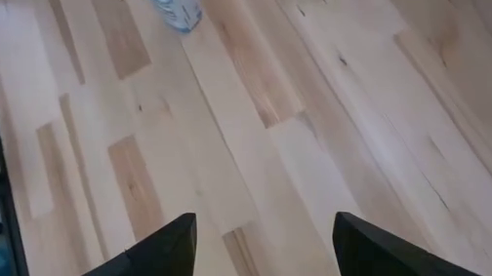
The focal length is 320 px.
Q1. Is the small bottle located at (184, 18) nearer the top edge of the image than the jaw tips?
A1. Yes.

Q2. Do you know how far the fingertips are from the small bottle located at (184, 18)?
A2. 33.1 cm from the fingertips.

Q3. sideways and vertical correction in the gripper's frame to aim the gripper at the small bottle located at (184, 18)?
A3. It's 7.3 cm left and 9.6 cm up in the gripper's frame.

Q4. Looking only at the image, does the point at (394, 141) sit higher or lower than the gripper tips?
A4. In the image, the point at (394, 141) appears higher than the gripper tips.

